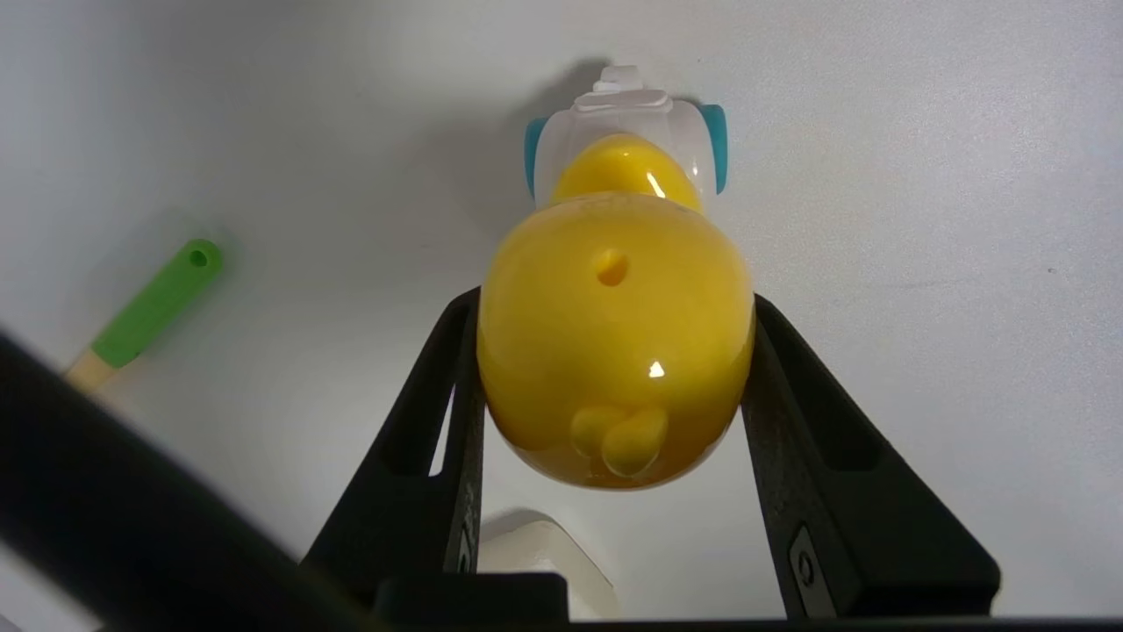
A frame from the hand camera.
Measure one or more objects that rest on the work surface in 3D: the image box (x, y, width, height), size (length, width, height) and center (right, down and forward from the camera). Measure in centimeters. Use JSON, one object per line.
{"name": "white plastic object", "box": [533, 66, 184, 142], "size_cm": [4.6, 3.3, 3.7], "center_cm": [1.8, -5.3, 16.0]}

